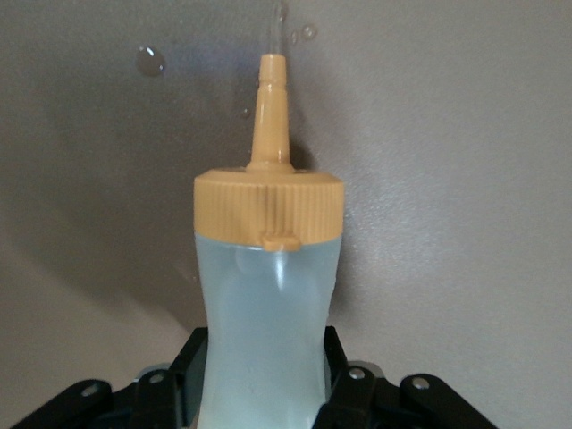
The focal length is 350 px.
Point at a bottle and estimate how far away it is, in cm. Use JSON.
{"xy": [269, 218], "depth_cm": 11.3}
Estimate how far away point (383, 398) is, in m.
0.11
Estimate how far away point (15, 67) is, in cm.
14.3
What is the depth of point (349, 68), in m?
0.14
